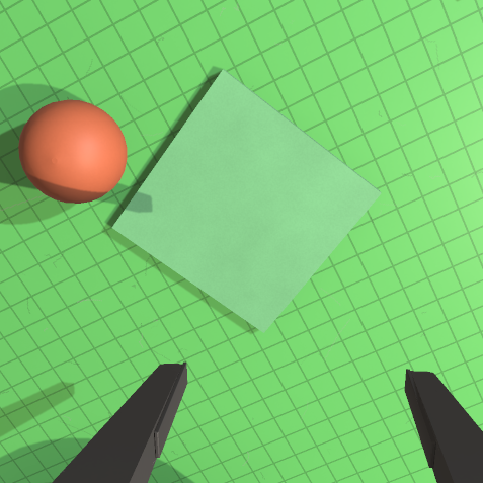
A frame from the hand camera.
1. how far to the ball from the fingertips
approx. 11.6 cm
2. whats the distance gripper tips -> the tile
approx. 10.8 cm
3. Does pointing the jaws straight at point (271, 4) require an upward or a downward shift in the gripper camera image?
up
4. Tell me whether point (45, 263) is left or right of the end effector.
left
